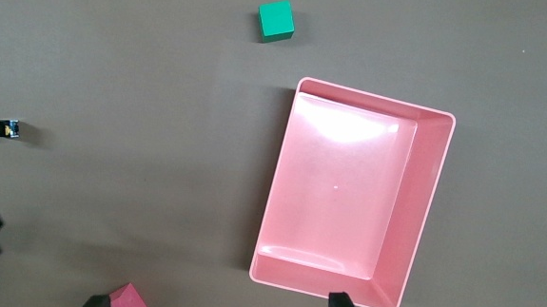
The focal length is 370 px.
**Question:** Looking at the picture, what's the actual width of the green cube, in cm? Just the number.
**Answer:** 5.2

